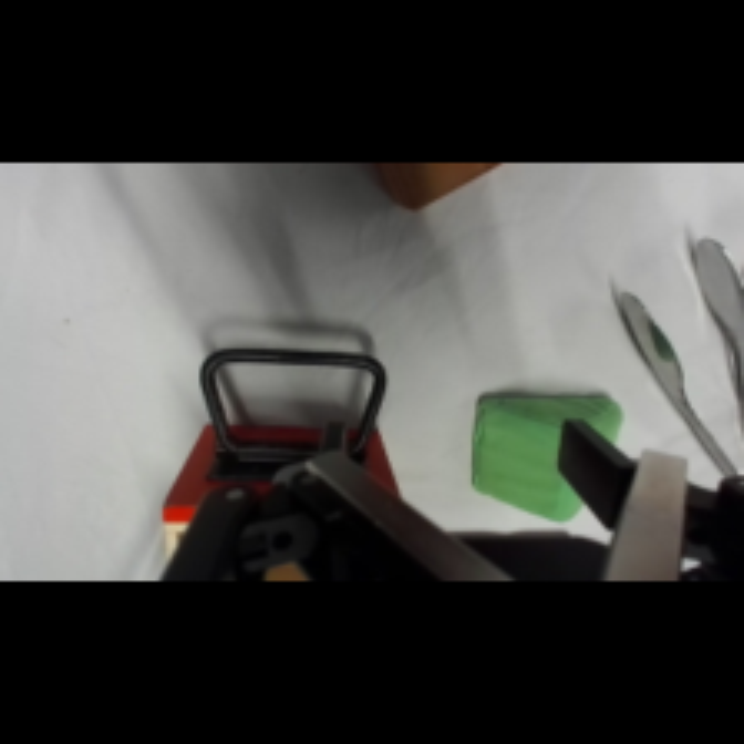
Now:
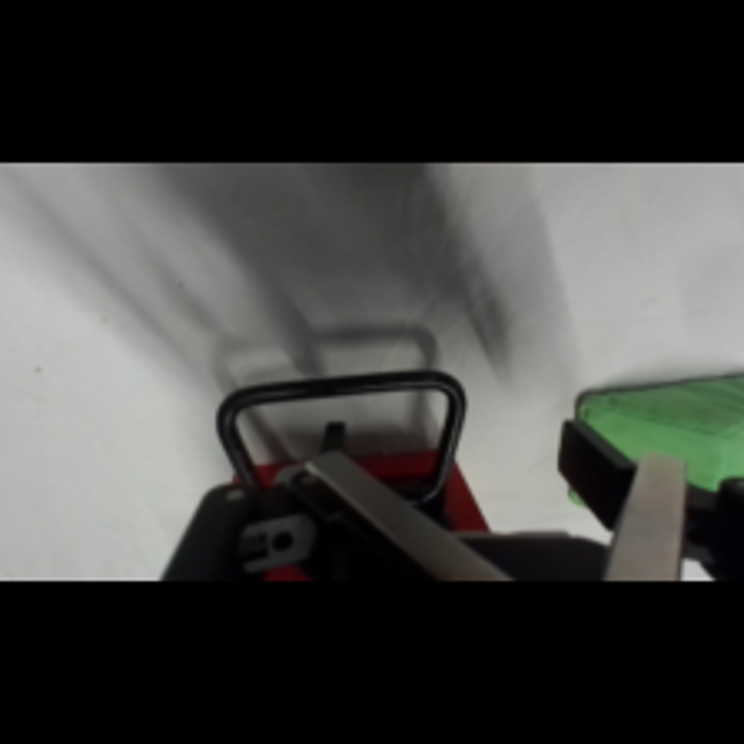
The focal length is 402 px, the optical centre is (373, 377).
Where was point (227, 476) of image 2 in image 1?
[197, 427]
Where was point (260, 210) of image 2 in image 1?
[256, 225]
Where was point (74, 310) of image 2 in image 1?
[106, 275]
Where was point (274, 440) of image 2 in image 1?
[240, 400]
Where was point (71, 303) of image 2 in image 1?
[105, 270]
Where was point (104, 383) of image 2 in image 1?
[115, 335]
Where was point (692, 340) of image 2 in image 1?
[562, 364]
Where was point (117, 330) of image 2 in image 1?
[135, 295]
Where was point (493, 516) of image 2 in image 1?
[410, 494]
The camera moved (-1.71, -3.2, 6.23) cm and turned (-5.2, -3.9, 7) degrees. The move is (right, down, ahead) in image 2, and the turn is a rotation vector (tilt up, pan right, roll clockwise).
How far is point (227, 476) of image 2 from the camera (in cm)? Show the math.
Match in image 1: (197, 427)
Lens distortion: small
With the camera's turn undone = (197, 427) rotated by (5.2, 3.9, -7) degrees = (235, 408)
Parallax in y = 408 - 476 = -68 px
Pixels from centre = 408 - 377 = 31 px
Depth = (focal length × move down - pixels from centre × move ahead) / parallax = (402 × (-3.2) - 31 × 6.23) / (-68) = (-1286.4 - 193.13) / (-68) = -1479.53 / (-68) = 21.8 cm
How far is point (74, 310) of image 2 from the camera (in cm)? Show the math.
Match in image 1: (106, 275)
Lens distortion: small
With the camera's turn undone = (106, 275) rotated by (5.2, 3.9, -7) degrees = (126, 272)
Parallax in x = 126 - 74 = 52 px
Pixels from centre = 126 - 373 = -247 px
Depth = (focal length × move right - pixels from centre × move ahead) / parallax = (402 × (-1.71) - (-247) × 6.23) / 52 = (-687.42 - (-1538.81)) / 52 = 851.39 / 52 = 16.4 cm
